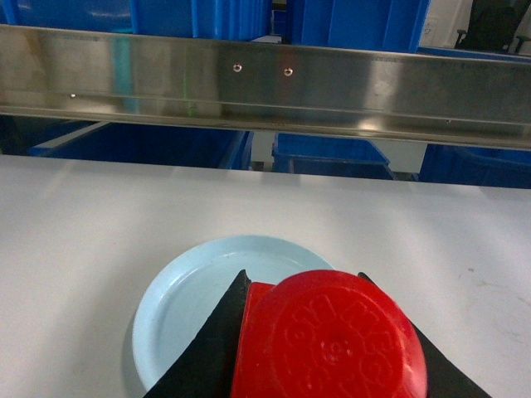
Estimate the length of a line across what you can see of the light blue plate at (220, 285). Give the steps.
Real span ≈ 16.9 cm
Edges: (131, 345), (286, 241)
Apparent span = √((286 - 131)² + (345 - 241)²) = 187 px
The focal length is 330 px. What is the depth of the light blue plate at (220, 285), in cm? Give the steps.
Depth = focal length · real span / apparent span = 330 · 16.9 / 187 = 29.8 cm
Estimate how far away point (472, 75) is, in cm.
37.2
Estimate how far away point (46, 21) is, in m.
0.359
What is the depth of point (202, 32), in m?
0.355
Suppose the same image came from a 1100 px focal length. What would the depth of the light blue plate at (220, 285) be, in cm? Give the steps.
Depth = focal length · real span / apparent span = 1100 · 16.9 / 187 = 99.4 cm
